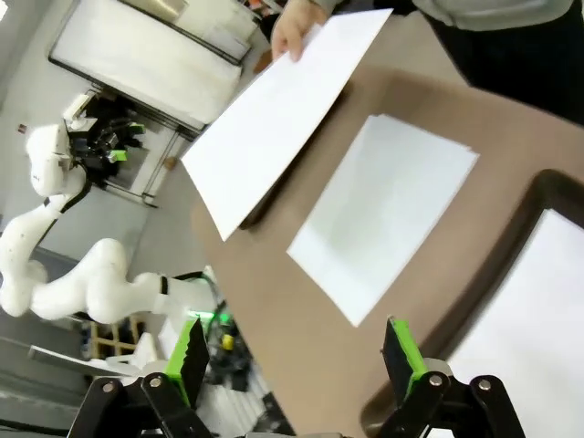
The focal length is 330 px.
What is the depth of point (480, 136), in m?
0.391
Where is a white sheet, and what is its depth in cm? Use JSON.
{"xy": [110, 41], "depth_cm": 285.4}
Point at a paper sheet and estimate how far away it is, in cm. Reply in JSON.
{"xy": [400, 173], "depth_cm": 47.5}
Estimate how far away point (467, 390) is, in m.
0.086
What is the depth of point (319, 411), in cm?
44.0
